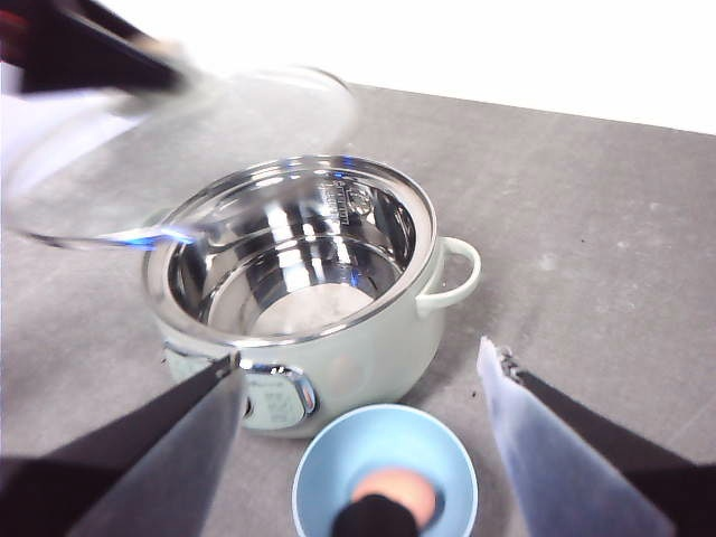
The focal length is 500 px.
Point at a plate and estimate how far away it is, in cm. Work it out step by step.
Pixel: (319, 471)
Endpoints: (297, 470), (474, 470)
Size in pixels = 474 - 297 = 177 px
True size ≈ 11.8 cm
Depth = focal length × true size / size in pixels = 500 × 11.8 / 177 = 33.3 cm
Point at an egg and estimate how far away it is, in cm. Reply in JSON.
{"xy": [392, 488], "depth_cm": 34.8}
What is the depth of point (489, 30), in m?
0.744
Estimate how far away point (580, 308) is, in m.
0.490
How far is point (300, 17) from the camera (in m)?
0.897
